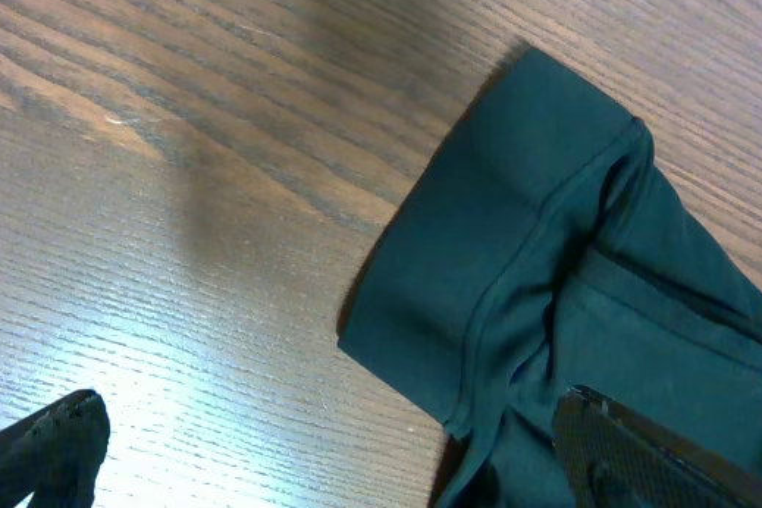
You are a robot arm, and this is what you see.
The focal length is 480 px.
lateral correction for the fabric at pixel (552, 282): right
end effector approach distance the fabric at pixel (552, 282) (centimeters): 14.3
